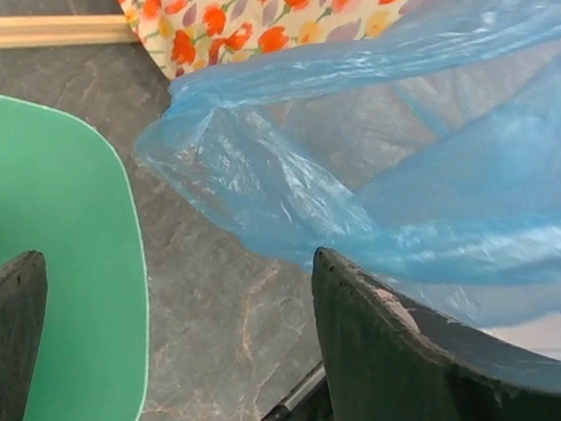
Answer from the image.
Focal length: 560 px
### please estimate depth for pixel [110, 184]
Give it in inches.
13 inches from the camera.

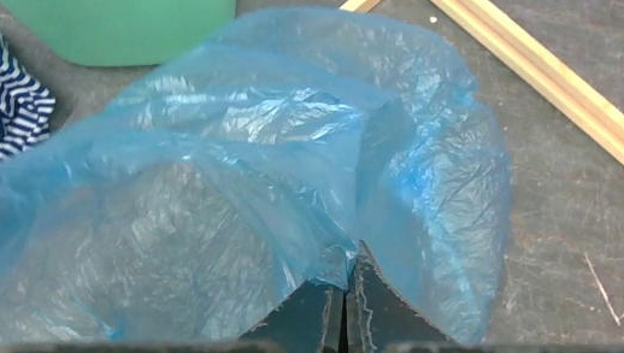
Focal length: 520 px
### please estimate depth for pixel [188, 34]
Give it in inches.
19 inches from the camera.

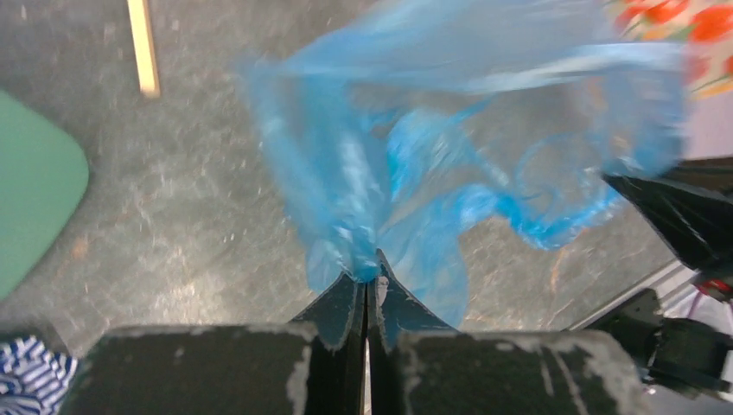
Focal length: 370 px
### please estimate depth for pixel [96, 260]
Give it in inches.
14 inches from the camera.

